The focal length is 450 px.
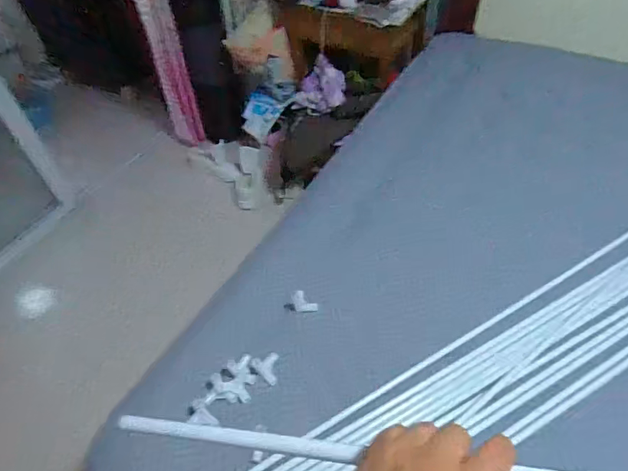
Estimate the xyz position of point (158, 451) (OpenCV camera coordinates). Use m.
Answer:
(-0.278, 0.387, 0.801)

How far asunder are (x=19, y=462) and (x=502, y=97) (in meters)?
2.013

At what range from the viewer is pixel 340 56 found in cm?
183.9

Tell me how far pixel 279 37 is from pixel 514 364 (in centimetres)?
174.9

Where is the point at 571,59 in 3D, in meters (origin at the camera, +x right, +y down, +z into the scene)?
(1.000, -0.686, 1.731)

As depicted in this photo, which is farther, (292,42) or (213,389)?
(292,42)

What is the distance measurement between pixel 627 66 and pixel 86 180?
7.736 ft

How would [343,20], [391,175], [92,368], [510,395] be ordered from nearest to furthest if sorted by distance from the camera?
1. [510,395]
2. [391,175]
3. [343,20]
4. [92,368]

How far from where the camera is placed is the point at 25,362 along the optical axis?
6.209ft

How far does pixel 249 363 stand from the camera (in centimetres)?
96.8

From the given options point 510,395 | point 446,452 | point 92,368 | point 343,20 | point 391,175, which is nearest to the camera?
point 446,452

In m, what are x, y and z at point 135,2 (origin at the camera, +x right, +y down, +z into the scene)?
(-0.723, -0.948, 1.821)

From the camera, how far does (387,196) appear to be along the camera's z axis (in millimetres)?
1397

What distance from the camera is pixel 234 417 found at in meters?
0.900

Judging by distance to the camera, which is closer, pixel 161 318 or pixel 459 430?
pixel 459 430

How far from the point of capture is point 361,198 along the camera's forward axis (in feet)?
4.631

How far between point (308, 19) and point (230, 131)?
0.642 m

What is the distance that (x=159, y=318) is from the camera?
2.149m

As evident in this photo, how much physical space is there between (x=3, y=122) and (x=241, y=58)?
3.432 feet

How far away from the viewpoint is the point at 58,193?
2.089 meters

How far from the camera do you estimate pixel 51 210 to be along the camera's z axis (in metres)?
2.085

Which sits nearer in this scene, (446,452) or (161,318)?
(446,452)

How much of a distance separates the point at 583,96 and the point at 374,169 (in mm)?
948
